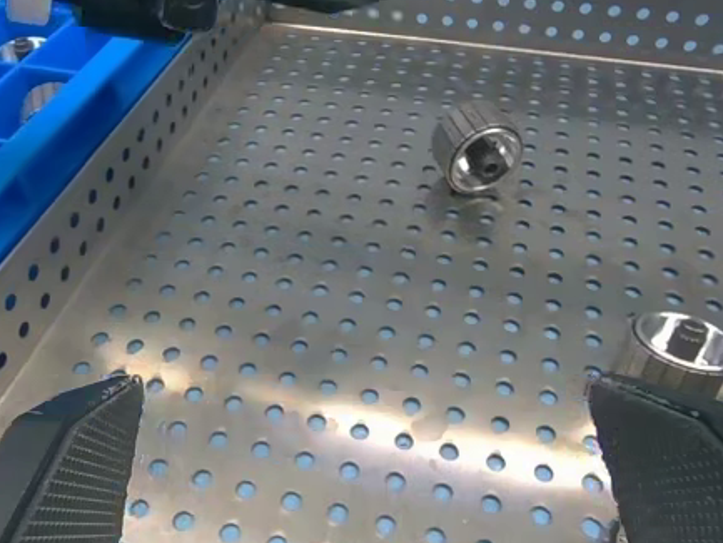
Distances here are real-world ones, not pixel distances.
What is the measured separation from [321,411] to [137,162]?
16.4 centimetres

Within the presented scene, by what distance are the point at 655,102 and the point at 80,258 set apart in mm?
338

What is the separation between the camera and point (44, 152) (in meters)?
0.262

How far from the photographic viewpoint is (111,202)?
11.87 inches

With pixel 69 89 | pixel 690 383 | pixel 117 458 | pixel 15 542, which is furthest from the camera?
pixel 69 89

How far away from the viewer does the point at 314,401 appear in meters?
0.247

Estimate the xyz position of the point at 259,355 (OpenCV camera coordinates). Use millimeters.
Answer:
(-41, 34, 262)

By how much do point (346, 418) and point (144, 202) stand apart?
0.536ft

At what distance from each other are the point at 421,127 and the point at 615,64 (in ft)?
0.485

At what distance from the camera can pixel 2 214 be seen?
0.244 metres

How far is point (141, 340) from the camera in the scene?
26.5cm

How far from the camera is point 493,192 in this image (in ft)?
1.139

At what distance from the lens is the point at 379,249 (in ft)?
1.026

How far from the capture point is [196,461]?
0.739 feet

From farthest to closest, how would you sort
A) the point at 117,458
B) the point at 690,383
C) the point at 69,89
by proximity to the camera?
1. the point at 69,89
2. the point at 690,383
3. the point at 117,458

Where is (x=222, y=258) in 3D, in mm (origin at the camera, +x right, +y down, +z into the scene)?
(-64, -6, 303)

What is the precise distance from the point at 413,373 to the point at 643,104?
0.251 meters

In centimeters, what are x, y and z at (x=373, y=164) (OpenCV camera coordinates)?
(0.5, -5.7, 36.0)

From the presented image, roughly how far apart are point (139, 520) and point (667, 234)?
10.50 inches

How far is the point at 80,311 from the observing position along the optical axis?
10.80 inches

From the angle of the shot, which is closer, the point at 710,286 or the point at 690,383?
the point at 690,383

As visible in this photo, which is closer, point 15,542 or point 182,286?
point 15,542
